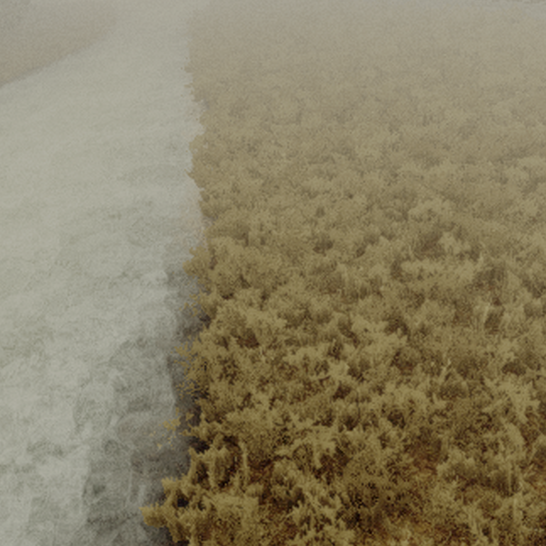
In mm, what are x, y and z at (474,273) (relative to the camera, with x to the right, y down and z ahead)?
(2762, -17, 8230)

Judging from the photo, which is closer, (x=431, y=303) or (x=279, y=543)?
(x=279, y=543)

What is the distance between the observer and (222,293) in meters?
8.30

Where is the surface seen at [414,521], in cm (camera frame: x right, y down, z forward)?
(125, 227, 528)

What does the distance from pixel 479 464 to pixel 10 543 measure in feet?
15.2

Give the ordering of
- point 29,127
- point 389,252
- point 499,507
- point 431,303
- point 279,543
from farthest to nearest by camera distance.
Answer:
point 29,127 > point 389,252 > point 431,303 > point 499,507 > point 279,543

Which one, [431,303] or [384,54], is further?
[384,54]

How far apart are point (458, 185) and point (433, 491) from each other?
628 cm

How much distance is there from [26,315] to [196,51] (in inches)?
769

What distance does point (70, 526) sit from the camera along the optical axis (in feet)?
17.3

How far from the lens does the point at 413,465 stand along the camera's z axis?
5.80m

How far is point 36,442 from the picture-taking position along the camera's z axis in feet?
20.6

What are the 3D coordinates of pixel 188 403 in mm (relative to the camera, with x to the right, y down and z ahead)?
(-1062, 1581, 6556)

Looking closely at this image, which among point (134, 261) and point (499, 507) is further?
point (134, 261)

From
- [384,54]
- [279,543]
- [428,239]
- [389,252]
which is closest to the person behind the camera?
[279,543]

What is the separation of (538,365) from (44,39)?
1330 inches

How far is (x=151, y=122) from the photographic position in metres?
17.2

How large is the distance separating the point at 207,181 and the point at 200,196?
0.37 m

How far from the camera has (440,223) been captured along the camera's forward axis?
9476 mm

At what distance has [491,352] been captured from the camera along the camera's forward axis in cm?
716

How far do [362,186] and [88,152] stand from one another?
891cm

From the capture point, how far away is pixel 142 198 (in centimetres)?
1209

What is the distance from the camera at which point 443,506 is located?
5.10 metres
